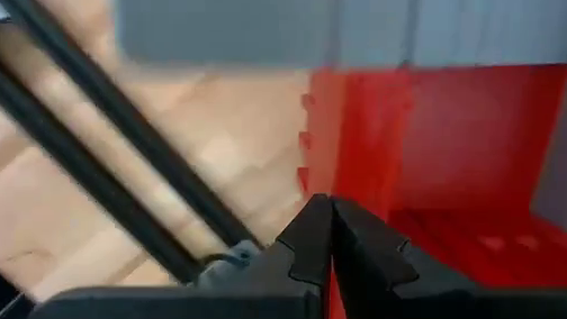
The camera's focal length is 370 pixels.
**Question:** Estimate the real-world distance between point [32, 269] and point [107, 49].
A. 21 cm B. 11 cm
**Answer:** A. 21 cm

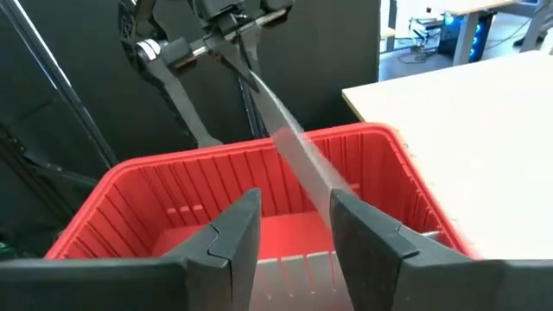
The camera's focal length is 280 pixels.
**Question:** Estimate the real-world distance between point [429, 250] and point [480, 236].
A. 100 cm B. 57 cm
**Answer:** B. 57 cm

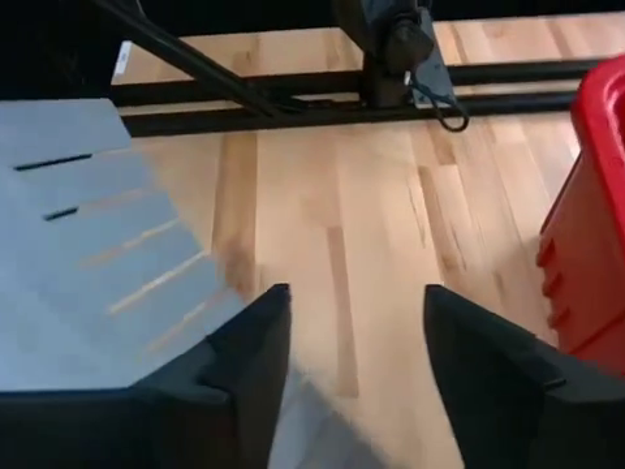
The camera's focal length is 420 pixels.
**Question:** Estimate the real-world distance between point [574, 111] and point [526, 68].
A. 21 cm B. 50 cm C. 33 cm D. 77 cm
**Answer:** C. 33 cm

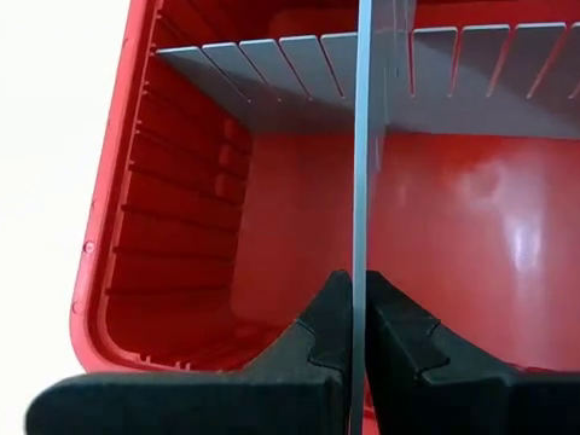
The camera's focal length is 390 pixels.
**Question:** Estimate the real-world distance between point [561, 39] and point [329, 317].
A. 14 cm B. 27 cm C. 7 cm
**Answer:** B. 27 cm

